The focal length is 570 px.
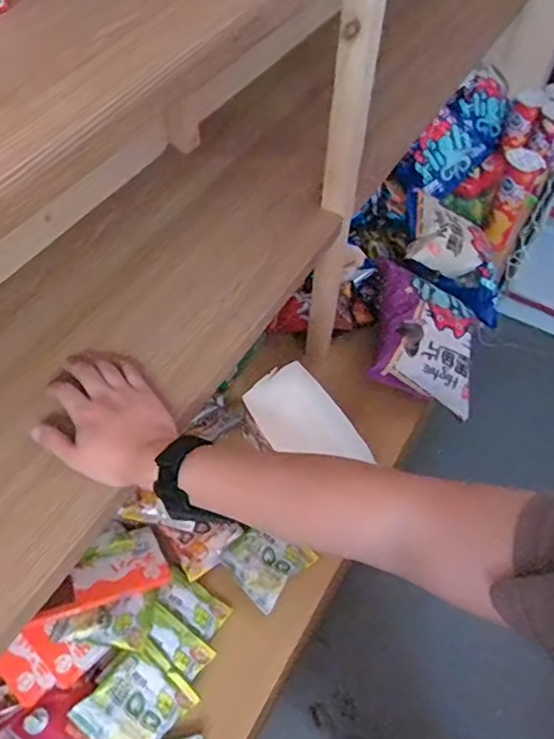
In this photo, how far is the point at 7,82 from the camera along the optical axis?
34.3 cm

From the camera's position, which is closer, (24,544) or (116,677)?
(24,544)

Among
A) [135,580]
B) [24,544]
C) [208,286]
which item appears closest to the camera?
[24,544]

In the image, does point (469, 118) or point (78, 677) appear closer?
point (78, 677)

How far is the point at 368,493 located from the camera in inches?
16.10

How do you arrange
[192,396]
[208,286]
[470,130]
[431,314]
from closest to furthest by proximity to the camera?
1. [192,396]
2. [208,286]
3. [431,314]
4. [470,130]

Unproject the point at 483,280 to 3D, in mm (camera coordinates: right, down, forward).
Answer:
(398, -172, 1105)

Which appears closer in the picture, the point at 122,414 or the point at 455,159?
the point at 122,414

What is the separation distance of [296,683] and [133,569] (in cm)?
82.3

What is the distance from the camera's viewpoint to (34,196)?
0.997 feet

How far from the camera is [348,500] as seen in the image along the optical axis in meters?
0.411

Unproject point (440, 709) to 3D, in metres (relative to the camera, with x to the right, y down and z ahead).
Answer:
(0.388, 0.807, 1.361)

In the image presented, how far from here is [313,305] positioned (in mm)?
1029

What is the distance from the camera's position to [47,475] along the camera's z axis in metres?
0.547

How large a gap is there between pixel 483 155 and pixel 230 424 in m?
0.823

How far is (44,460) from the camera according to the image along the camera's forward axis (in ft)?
1.810

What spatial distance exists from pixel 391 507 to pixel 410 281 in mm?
711

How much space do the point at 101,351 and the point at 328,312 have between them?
49.8 cm

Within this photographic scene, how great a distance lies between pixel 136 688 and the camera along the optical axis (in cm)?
71.5

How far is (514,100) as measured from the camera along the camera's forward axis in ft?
4.503

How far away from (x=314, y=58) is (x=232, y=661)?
2.664 feet

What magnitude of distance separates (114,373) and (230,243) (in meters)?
0.242

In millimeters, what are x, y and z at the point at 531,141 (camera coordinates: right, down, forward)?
(587, -526, 1325)
